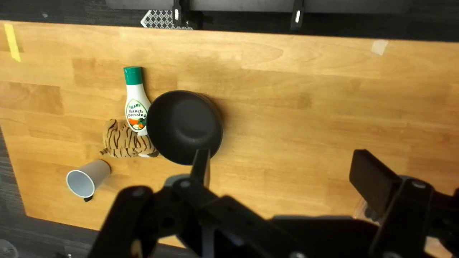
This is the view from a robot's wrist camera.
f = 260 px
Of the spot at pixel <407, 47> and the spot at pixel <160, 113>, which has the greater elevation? The spot at pixel <160, 113>
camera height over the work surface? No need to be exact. Approx. 22 inches
